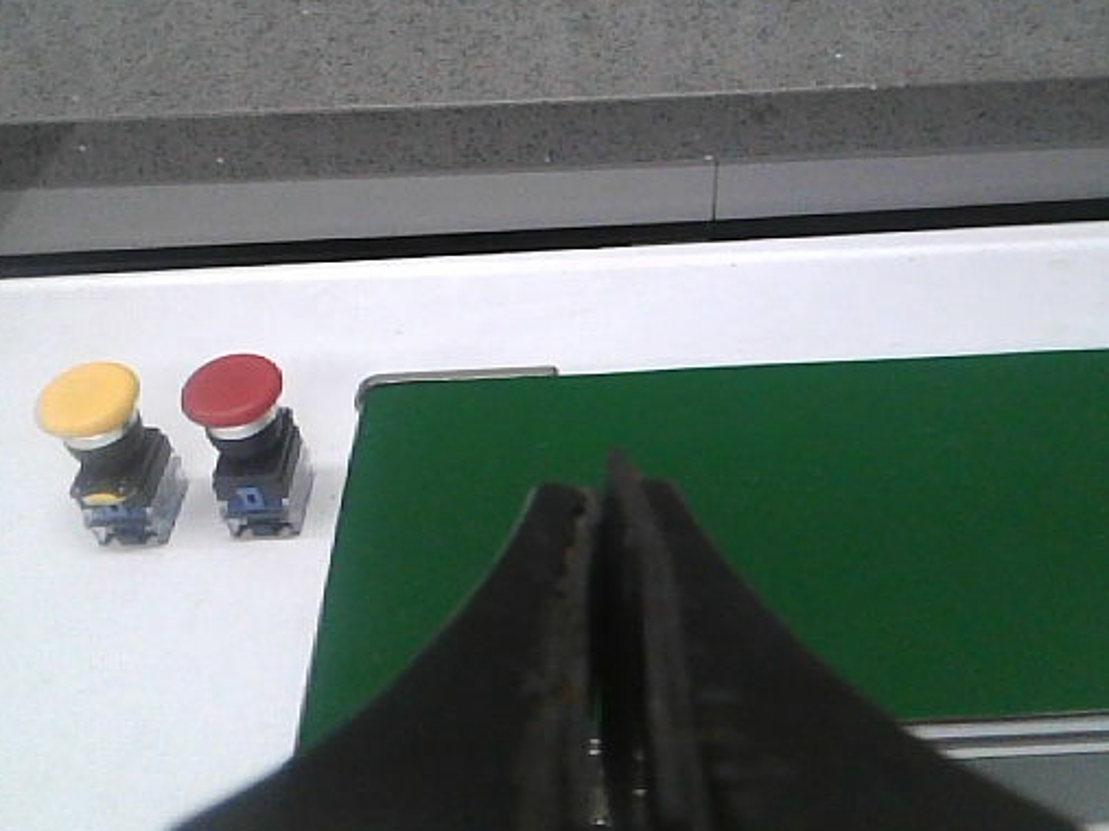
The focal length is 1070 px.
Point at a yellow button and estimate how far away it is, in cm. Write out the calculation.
Position in the image: (95, 396)
Endpoints: (40, 400), (136, 400)
Apparent size = 136 − 40 = 96 px
Actual size ≈ 3.6 cm
Distance from the camera = focal length × actual size / apparent size = 1070 × 3.6 / 96 = 40.1 cm
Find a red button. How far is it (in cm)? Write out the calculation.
Position in the image: (235, 388)
Endpoints: (182, 391), (281, 391)
Apparent size = 281 − 182 = 99 px
Actual size ≈ 3.8 cm
Distance from the camera = focal length × actual size / apparent size = 1070 × 3.8 / 99 = 41.1 cm
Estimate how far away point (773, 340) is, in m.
0.540
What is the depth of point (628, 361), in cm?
53.1
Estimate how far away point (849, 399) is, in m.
0.410
